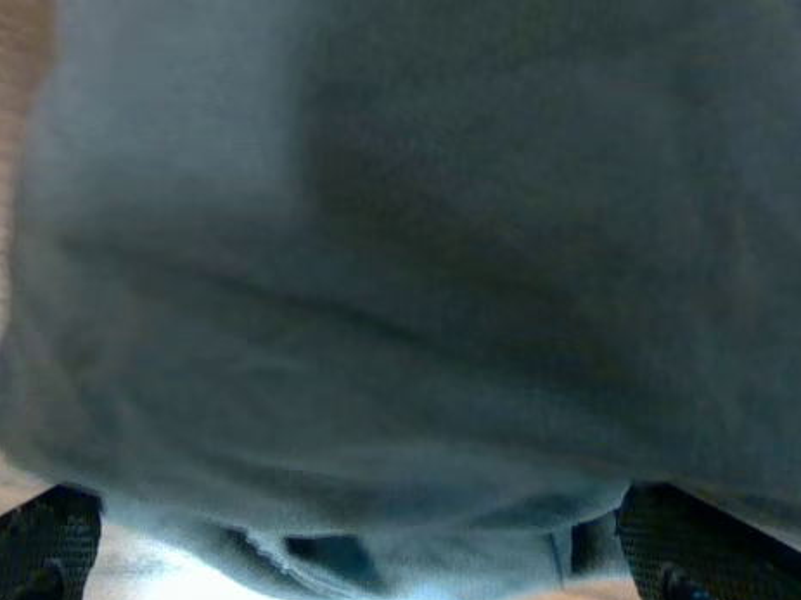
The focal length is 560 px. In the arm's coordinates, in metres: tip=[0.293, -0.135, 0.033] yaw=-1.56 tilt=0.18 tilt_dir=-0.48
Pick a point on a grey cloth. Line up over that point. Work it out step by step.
Grey cloth: pixel (464, 253)
Where the gripper would land: (348, 437)
Offset right in the image ≈ 0.024 m
Offset up in the image ≈ 0.038 m
Image right, in the arm's axes = (cos(yaw), sin(yaw)) = (cos(-1.56), sin(-1.56)) = (0.011, -1.000)
Image up, in the arm's axes = (-sin(yaw), cos(yaw)) = (1.000, 0.011)
Move = offset right × image right + offset up × image up = 0.024 × (0.011, -1.000) + 0.038 × (1.000, 0.011) = (0.038, -0.024) m
Goal = tip + move = (0.293, -0.135) + (0.038, -0.024) = (0.331, -0.159) m
Length of the move = √(0.038² + (-0.024)²) = 0.045 m
Lined up to begin with (within 0.02 m)? 0.045 ≥ 0.02, so no
